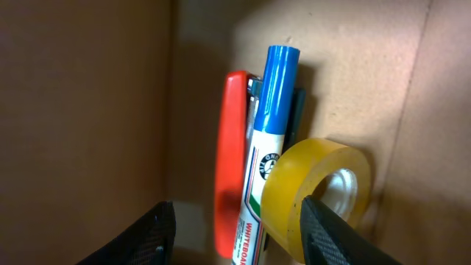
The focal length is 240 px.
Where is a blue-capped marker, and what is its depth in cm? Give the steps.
Location: (272, 116)
Edges: (249, 152), (278, 158)
Span in the image = sqrt((278 - 249)^2 + (158 - 152)^2) = 30 px
True span ≈ 1.4 cm
Depth = focal length * true span / span in the image = 240 * 1.4 / 30 = 11.2 cm
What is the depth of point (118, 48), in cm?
10.3
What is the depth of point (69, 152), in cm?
8.7
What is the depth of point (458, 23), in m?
0.095
